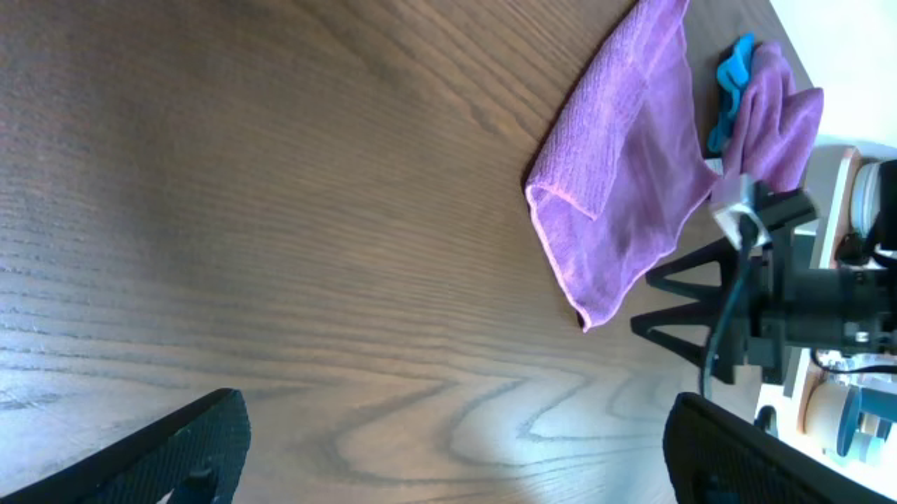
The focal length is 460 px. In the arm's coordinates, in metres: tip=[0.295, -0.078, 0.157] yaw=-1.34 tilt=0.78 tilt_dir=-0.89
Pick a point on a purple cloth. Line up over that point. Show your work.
Purple cloth: pixel (621, 181)
Where the gripper would land: (219, 282)
Error right in the image ≈ 0.359 m
Error up in the image ≈ 0.053 m
Image right, in the arm's axes = (cos(yaw), sin(yaw)) = (cos(-1.34), sin(-1.34)) = (0.229, -0.973)
Image up, in the arm's axes = (-sin(yaw), cos(yaw)) = (0.973, 0.229)
Move = error right × image right + error up × image up = 0.359 × (0.229, -0.973) + 0.053 × (0.973, 0.229) = (0.134, -0.337) m
Target = tip + move = (0.295, -0.078) + (0.134, -0.337) = (0.429, -0.415) m
Distance to move = √(0.134² + (-0.337)²) = 0.363 m
Lined up before moving (within 0.02 m)? 0.363 ≥ 0.02, so no
